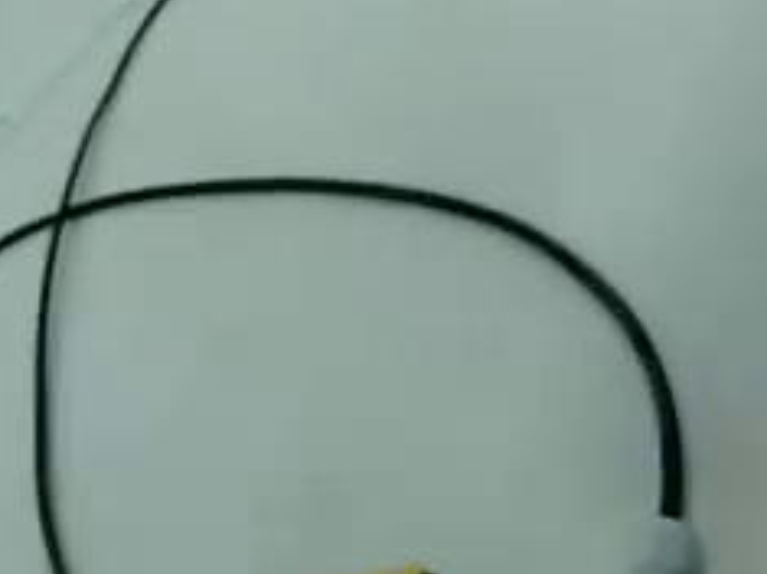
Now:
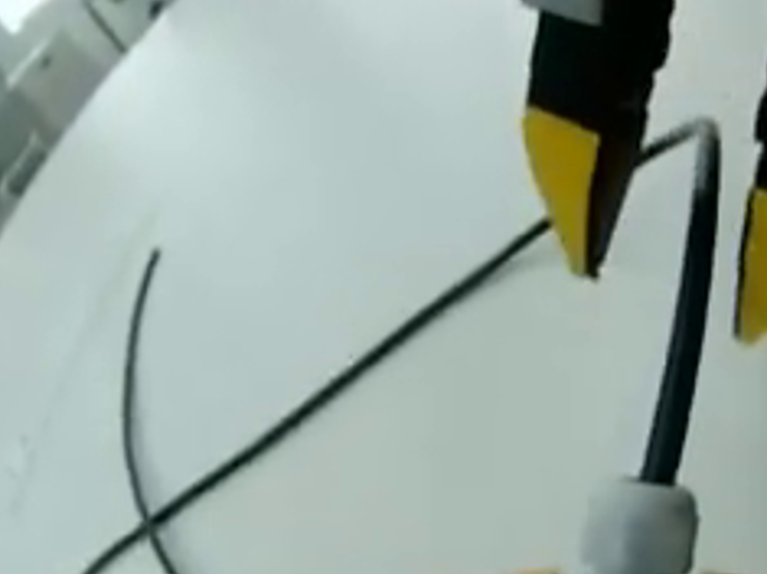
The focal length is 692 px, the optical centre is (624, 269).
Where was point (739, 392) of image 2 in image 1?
[758, 282]
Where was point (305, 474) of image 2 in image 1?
[285, 231]
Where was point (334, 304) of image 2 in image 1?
[370, 78]
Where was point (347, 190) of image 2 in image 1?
out of view
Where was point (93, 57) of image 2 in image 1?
out of view
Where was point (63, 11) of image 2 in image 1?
out of view
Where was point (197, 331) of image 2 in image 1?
[211, 61]
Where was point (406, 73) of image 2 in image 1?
out of view
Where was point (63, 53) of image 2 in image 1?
out of view
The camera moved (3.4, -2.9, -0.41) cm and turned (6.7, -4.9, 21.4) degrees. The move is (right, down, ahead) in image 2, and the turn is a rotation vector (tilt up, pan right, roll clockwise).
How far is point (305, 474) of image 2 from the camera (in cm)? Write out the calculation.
Same point in image 1: (285, 231)
Lens distortion: too large to triangulate
Estimated depth ≈ 28.0 cm
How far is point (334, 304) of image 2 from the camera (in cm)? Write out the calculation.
Same point in image 1: (370, 78)
Lens distortion: too large to triangulate
Estimated depth ≈ 34.1 cm
